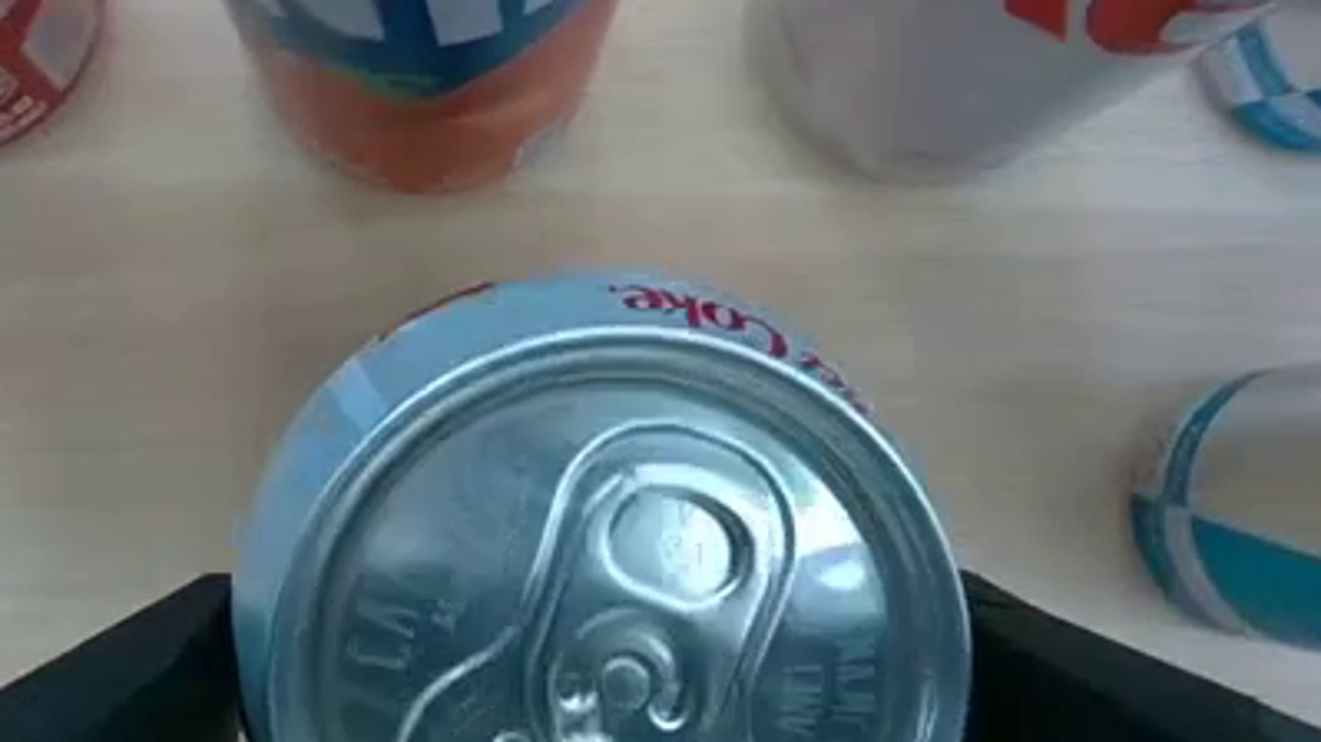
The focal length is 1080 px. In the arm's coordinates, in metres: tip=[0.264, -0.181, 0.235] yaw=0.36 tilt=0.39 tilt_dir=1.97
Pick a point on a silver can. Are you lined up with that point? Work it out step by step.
Silver can: pixel (604, 607)
Spot straight below the gripper: (608, 635)
Gap right in the image ≈ -0.002 m
Gap up in the image ≈ 0.005 m
Image right, in the arm's axes = (cos(yaw), sin(yaw)) = (cos(0.36), sin(0.36)) = (0.936, 0.352)
Image up, in the arm's axes = (-sin(yaw), cos(yaw)) = (-0.352, 0.936)
Move = gap right × image right + gap up × image up = -0.002 × (0.936, 0.352) + 0.005 × (-0.352, 0.936) = (-0.004, 0.004) m
Goal = tip + move = (0.264, -0.181) + (-0.004, 0.004) = (0.260, -0.177) m
Distance to move = √((-0.004)² + 0.004²) = 0.006 m
Lined up (within 0.02 m)? 0.006 < 0.02, so yes
